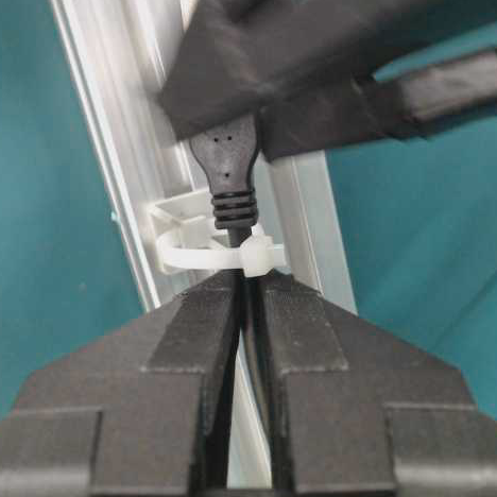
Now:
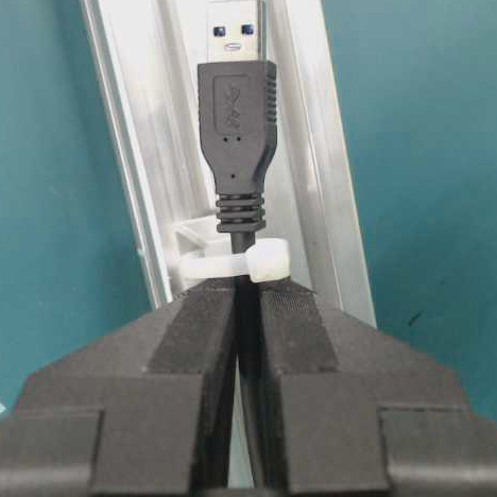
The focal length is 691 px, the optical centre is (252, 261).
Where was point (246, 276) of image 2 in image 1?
moved
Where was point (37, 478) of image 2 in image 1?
on the gripper
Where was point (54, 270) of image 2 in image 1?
out of view
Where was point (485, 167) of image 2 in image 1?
out of view
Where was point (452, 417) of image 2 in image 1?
on the gripper
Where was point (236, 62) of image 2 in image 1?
out of view
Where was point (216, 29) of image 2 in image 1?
out of view
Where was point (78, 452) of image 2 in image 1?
on the gripper
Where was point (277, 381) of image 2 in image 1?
on the gripper
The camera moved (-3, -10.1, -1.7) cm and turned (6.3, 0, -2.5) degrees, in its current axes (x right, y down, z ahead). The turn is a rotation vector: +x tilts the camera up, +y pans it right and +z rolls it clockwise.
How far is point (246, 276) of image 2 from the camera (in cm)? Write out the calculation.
In image 1: it moved, so can't triangulate
Estimated depth ≈ 13.6 cm
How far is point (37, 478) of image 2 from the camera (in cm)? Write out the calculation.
In image 1: it moves with the camera, so can't triangulate
Estimated depth ≈ 7.9 cm
